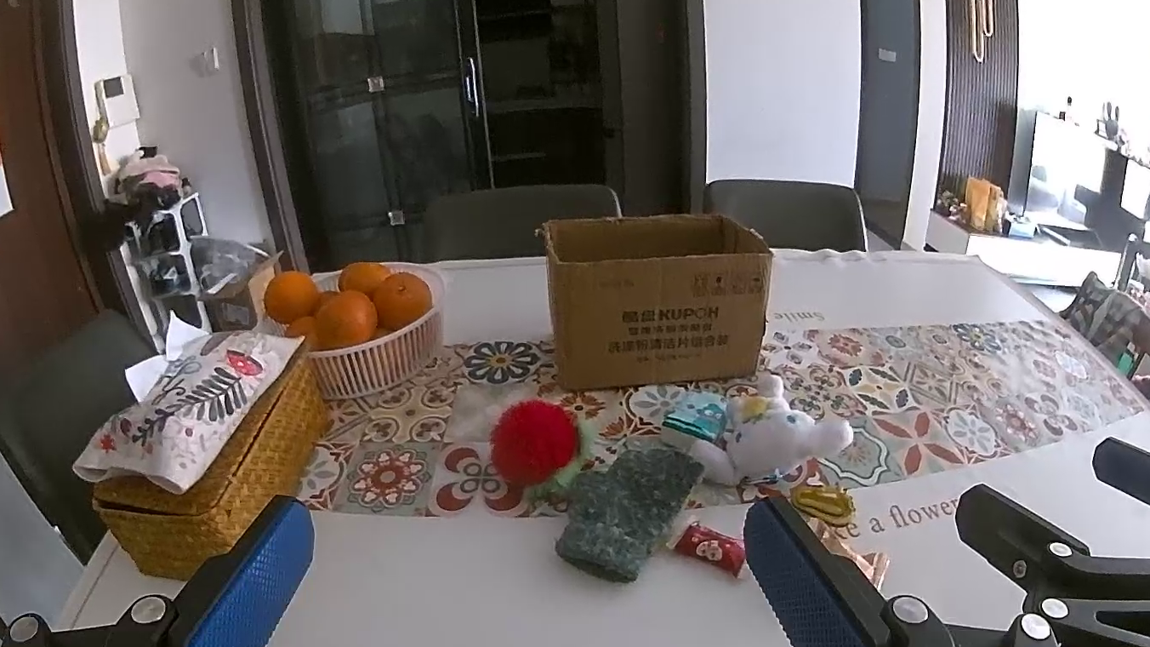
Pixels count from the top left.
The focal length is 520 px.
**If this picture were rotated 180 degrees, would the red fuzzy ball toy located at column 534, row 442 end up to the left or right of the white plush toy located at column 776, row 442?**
right

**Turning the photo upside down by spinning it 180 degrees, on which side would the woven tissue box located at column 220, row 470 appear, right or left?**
right

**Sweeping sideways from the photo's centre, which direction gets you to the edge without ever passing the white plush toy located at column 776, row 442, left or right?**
left

